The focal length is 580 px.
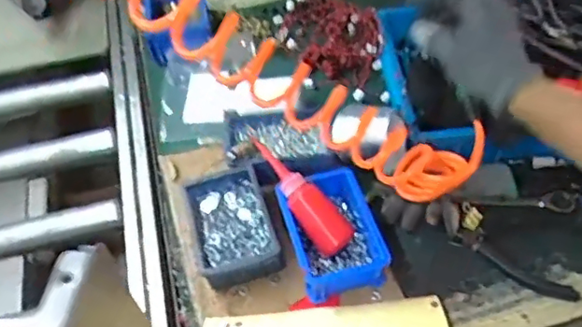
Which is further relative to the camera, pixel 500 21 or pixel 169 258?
pixel 169 258

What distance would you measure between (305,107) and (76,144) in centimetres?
38.0

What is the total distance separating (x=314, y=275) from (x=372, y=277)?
2.63 inches

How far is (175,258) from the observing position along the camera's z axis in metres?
0.715

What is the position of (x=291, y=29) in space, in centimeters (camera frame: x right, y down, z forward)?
(0.0, -22.4, 98.3)

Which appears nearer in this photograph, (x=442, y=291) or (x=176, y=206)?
(x=442, y=291)

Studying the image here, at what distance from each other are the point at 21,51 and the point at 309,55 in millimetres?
578

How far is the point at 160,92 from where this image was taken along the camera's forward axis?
0.915m

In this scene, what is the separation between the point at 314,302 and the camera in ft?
2.143

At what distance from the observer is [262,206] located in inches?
28.24

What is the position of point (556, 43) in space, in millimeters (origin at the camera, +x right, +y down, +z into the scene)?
(342, -154, 747)

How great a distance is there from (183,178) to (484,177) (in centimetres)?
40.1

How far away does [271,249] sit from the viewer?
66.5 centimetres

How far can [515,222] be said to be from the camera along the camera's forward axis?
71.0cm

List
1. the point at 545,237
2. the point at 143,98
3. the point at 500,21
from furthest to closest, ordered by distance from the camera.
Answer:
the point at 143,98, the point at 545,237, the point at 500,21

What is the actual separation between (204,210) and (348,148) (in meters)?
0.216

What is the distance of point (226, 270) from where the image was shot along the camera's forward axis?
2.132 ft

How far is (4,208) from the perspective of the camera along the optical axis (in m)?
1.165

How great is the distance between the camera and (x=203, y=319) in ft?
2.168

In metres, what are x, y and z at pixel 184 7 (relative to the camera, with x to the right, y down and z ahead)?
(-0.092, -0.134, 0.508)

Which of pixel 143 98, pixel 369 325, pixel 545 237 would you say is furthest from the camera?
pixel 143 98

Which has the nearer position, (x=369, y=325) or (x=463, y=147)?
(x=369, y=325)

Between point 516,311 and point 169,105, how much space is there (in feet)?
1.882
